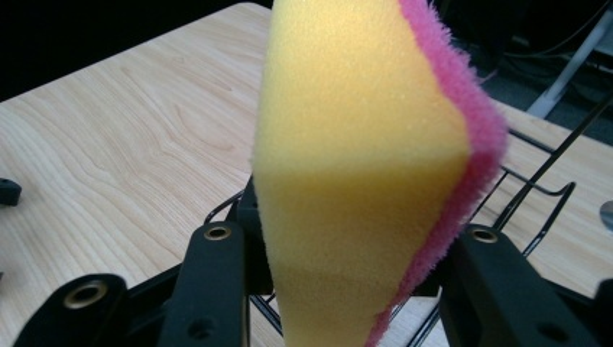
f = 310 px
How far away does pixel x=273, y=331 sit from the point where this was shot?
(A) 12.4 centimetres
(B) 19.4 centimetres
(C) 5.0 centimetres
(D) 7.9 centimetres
B
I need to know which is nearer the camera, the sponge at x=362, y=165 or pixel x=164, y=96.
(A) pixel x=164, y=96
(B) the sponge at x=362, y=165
B
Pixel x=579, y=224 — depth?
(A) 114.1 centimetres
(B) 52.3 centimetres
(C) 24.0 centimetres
C
